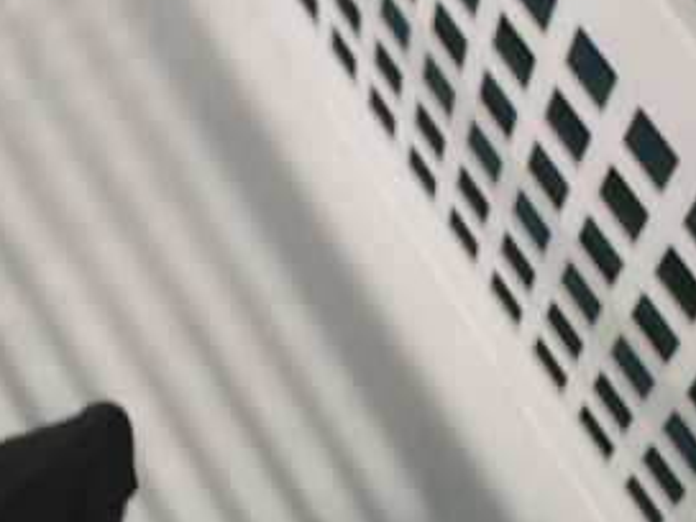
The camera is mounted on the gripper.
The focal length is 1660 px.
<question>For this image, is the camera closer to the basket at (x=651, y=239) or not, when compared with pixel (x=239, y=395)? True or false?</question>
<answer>true</answer>
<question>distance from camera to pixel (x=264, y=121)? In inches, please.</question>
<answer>14.1</answer>
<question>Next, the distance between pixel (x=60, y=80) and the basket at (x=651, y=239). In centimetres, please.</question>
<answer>15.7</answer>
